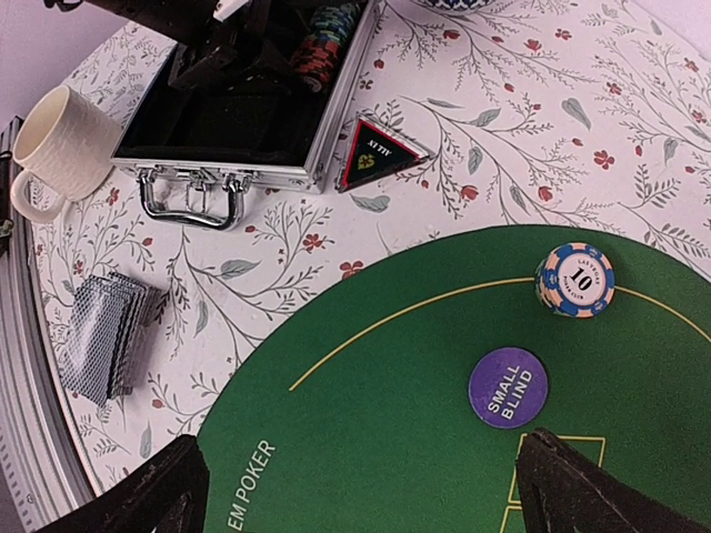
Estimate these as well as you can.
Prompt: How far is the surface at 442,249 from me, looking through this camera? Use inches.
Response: 9.2 in

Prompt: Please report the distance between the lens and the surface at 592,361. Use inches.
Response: 7.6 in

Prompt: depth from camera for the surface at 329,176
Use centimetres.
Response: 26.7 cm

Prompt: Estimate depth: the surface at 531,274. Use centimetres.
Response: 21.6 cm

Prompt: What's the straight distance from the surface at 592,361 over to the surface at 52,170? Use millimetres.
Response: 458 mm

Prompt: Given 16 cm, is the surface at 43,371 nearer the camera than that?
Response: No

